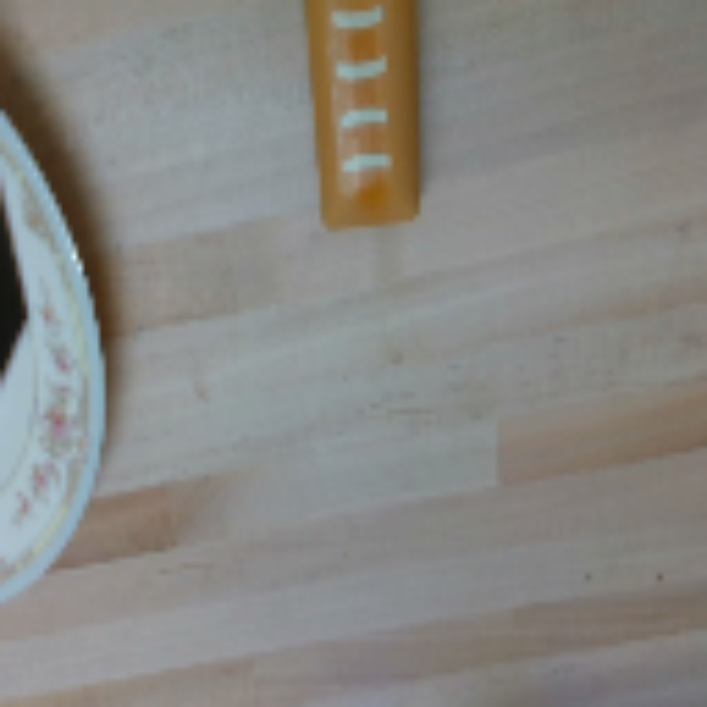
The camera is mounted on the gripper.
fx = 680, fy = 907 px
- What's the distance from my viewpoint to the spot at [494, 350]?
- About 36.8 centimetres
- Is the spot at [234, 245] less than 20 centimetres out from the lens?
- No
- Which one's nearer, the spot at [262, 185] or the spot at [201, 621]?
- The spot at [262, 185]
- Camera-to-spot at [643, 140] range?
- About 32.8 centimetres
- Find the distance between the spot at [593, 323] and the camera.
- About 36.2 centimetres
